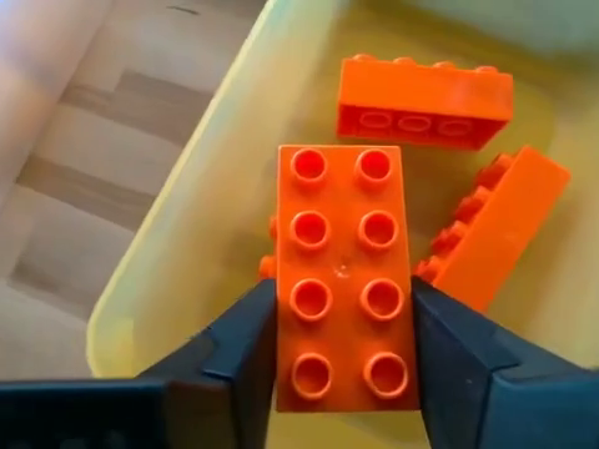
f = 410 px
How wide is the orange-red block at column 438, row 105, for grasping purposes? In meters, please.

0.032 meters

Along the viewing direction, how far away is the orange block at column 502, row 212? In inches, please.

5.2 inches

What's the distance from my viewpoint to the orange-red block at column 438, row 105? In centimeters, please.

15.1 centimeters

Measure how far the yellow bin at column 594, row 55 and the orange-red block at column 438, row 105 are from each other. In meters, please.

0.069 meters

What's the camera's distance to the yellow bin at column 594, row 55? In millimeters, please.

159 millimeters

